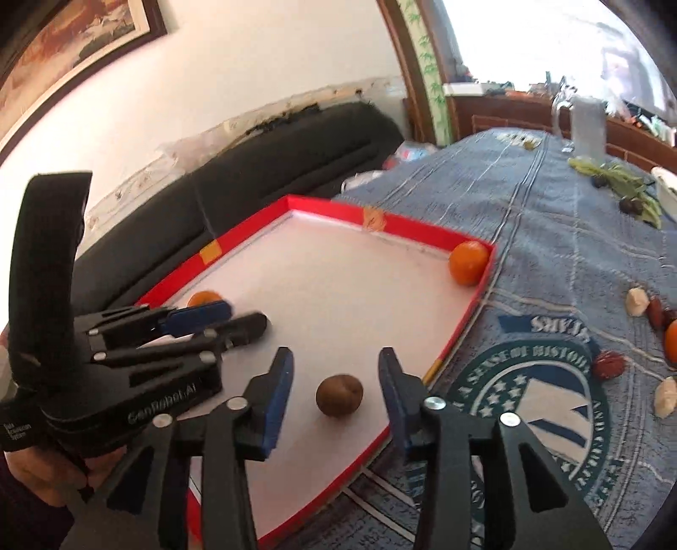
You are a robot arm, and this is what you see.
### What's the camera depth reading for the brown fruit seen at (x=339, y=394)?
12.3 cm

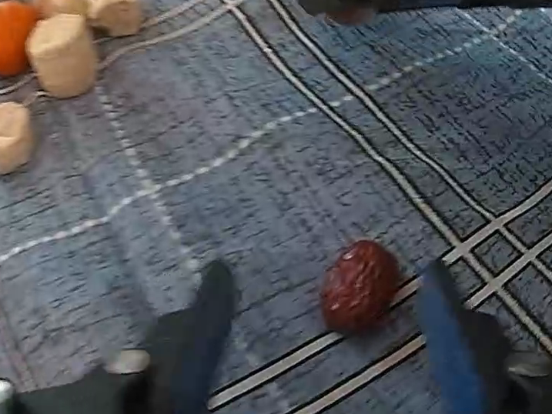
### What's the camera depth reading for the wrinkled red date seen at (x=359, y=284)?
12.3 cm

